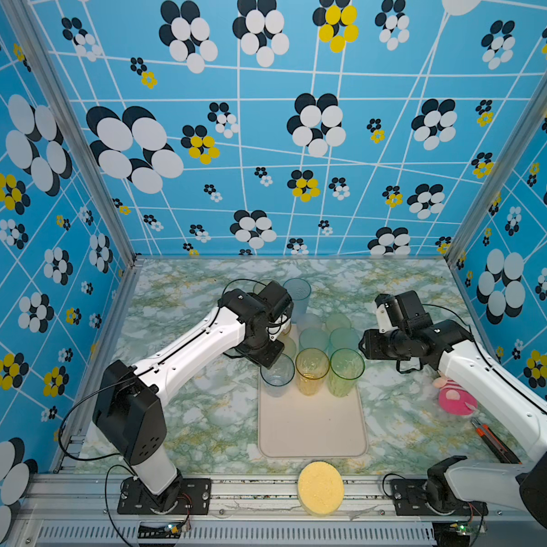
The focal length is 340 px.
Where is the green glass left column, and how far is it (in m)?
(344, 362), 0.830 m
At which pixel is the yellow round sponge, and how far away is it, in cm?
(321, 491), 73.5 cm
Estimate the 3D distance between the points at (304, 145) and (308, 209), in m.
0.22
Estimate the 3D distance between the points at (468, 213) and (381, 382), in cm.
64.1
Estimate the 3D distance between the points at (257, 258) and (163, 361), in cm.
80.9
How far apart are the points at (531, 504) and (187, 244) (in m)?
1.11
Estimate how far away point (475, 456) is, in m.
0.81
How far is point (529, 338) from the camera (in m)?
0.89
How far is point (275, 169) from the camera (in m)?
1.00
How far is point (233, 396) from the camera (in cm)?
90.5
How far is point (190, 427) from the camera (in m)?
0.86
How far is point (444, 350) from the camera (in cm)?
54.6
